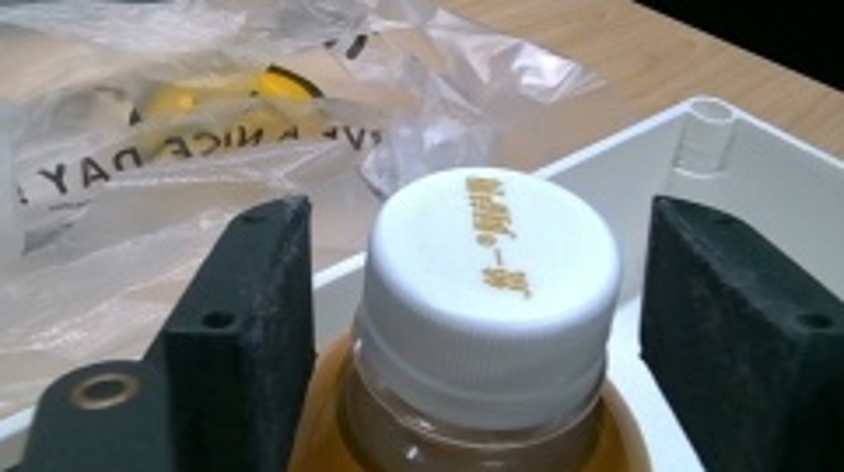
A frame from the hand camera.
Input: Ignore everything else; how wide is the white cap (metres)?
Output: Approx. 0.027 meters.
